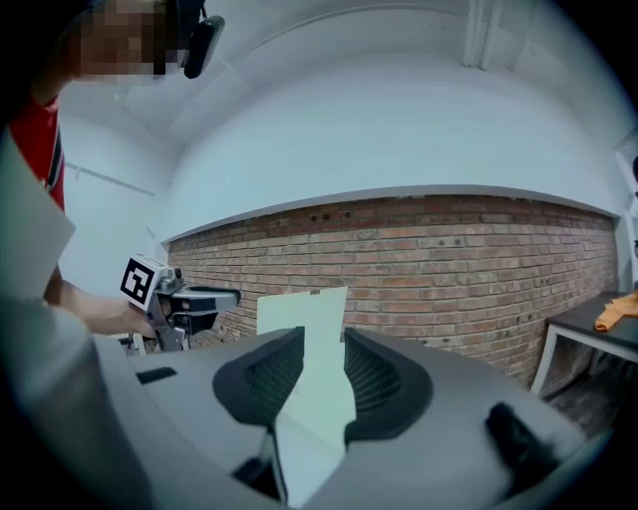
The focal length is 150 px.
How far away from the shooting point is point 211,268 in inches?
44.90

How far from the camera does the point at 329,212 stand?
2.666 ft

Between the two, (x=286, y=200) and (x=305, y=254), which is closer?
(x=286, y=200)

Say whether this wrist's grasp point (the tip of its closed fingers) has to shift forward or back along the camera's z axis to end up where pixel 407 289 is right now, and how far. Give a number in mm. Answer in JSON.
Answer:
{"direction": "forward", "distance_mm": 528}

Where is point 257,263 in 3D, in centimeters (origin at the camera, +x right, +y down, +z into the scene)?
(-42.5, 5.7, 95.1)

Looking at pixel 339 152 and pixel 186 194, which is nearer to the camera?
pixel 339 152

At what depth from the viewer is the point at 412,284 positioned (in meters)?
0.630

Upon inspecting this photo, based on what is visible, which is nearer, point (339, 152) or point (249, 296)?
point (339, 152)

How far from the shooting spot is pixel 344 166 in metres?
0.662

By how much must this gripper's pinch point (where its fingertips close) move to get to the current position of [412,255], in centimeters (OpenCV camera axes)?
(43.0, -5.0, 53.7)

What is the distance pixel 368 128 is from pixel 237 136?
114.7 cm

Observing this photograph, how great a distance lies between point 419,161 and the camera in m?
0.543

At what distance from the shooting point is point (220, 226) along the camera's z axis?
1.154 meters

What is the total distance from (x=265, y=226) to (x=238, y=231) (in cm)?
27.4

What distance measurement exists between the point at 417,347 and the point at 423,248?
0.705m

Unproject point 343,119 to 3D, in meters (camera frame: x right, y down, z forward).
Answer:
(0.126, -0.796, 0.698)

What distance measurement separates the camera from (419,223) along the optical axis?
2.119ft

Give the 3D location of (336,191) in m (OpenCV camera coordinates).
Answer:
(0.067, -0.292, 0.662)

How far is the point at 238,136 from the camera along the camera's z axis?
1.033m

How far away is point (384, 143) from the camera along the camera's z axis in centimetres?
60.5

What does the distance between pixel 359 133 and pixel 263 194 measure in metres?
0.630

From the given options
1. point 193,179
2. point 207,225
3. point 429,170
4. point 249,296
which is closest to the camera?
point 429,170

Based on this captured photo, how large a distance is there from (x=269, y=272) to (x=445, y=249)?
967mm

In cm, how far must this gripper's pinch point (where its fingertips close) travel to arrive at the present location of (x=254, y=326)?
101.2

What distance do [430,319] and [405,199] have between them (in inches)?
23.31

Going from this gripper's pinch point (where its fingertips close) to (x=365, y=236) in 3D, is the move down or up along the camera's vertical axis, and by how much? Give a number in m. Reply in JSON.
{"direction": "up", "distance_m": 0.145}

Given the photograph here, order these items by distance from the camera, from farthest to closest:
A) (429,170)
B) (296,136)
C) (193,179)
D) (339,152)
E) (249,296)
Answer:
(193,179), (249,296), (296,136), (339,152), (429,170)
